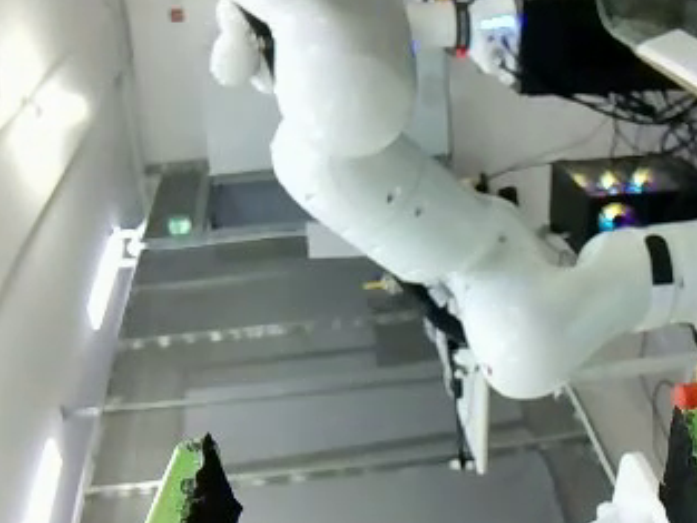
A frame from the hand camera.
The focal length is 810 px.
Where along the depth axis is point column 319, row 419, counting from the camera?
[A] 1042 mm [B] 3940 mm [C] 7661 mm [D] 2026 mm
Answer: [B] 3940 mm
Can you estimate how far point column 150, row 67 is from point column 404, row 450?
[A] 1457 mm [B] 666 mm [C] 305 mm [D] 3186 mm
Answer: [D] 3186 mm
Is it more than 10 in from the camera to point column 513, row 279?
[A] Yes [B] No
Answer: [A] Yes
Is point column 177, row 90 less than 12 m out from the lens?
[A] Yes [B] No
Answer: [A] Yes
